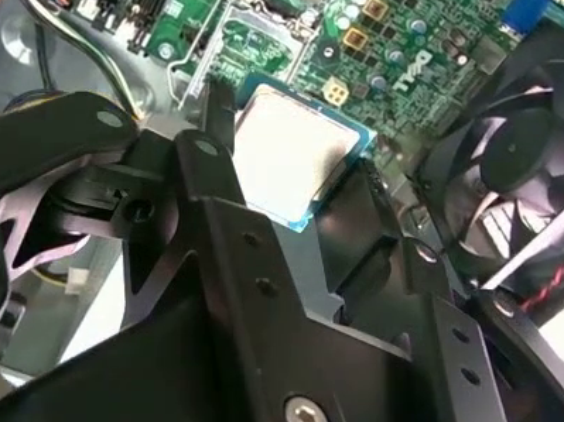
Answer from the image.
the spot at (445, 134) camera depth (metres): 0.28
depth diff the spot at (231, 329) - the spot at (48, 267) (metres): -0.21
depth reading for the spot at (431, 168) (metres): 0.28
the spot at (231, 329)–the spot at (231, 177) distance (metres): 0.04
